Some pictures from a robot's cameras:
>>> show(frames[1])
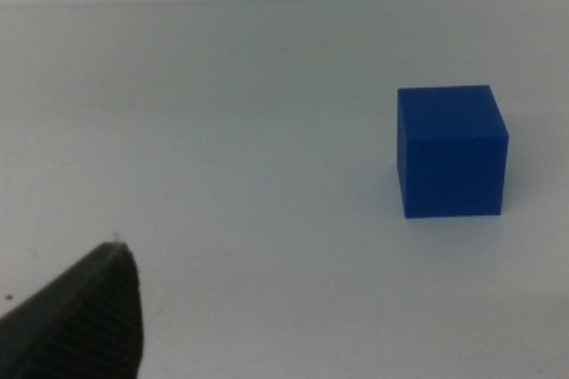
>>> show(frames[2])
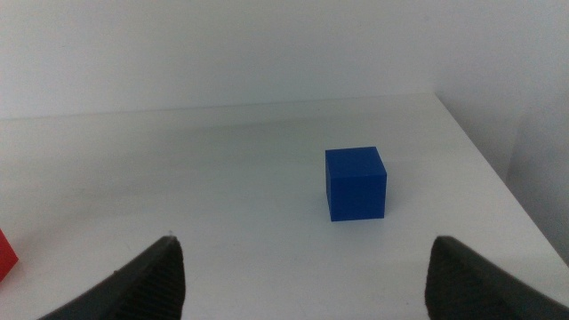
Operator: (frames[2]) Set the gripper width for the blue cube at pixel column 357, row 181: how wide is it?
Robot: 0.053 m
